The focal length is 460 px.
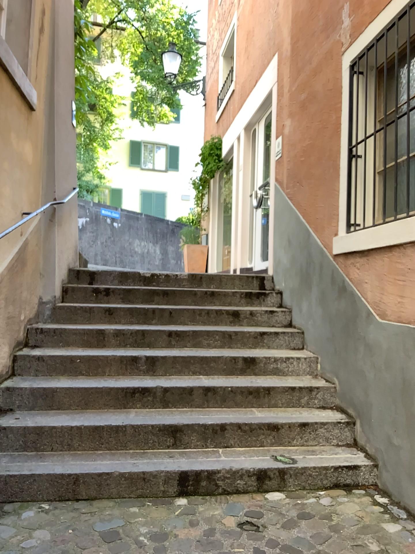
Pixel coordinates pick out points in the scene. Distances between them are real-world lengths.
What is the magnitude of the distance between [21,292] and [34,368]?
553 millimetres

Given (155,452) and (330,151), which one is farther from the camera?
(330,151)

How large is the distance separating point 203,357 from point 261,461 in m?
1.10

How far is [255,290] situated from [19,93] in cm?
275

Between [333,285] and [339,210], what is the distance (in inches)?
21.9

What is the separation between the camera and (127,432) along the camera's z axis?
2846mm

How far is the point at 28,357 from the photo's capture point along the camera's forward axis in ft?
11.1

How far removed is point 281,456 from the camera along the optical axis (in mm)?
2748

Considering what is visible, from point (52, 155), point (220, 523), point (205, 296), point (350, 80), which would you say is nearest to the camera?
point (220, 523)

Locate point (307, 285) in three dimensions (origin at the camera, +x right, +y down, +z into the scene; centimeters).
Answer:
(84, 9, 396)

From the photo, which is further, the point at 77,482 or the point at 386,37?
the point at 386,37

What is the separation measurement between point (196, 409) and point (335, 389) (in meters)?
1.03

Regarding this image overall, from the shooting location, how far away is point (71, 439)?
2.76 meters

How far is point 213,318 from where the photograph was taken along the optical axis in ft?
13.7

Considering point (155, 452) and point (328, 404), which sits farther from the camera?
point (328, 404)

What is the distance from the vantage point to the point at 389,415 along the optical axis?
8.58 feet

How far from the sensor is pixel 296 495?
2553mm

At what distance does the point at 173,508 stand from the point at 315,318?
1917 mm

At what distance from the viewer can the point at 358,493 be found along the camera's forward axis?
2576mm

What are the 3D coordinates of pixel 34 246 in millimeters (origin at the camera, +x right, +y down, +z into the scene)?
(-1333, -220, 3561)

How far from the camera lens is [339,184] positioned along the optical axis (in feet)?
11.2

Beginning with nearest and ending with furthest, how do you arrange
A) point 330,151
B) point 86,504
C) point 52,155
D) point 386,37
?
1. point 86,504
2. point 386,37
3. point 330,151
4. point 52,155

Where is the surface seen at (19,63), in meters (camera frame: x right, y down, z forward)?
(-1.40, -1.58, 3.44)
